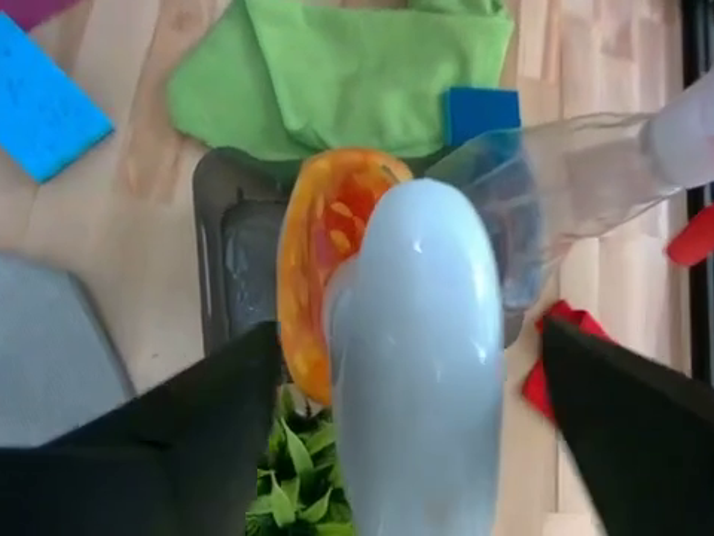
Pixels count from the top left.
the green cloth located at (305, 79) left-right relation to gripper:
left
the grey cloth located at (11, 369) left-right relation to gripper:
left
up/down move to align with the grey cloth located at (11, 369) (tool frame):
down 0.113 metres
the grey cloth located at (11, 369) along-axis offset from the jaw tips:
0.165 metres
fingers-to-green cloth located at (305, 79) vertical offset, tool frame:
up 0.059 metres
